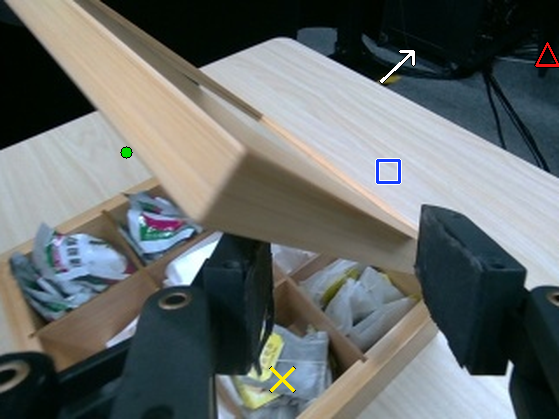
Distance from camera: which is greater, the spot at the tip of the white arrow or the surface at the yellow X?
It would be the spot at the tip of the white arrow.

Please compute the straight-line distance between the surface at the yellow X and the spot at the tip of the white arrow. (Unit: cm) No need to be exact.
~181 centimetres

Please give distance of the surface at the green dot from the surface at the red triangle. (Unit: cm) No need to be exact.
Somewhere around 157 centimetres.

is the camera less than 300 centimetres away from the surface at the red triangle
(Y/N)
Y.

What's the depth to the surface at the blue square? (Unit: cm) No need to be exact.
Close to 41 centimetres.

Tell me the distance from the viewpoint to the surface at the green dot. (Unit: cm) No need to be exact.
The surface at the green dot sits about 47 centimetres away.

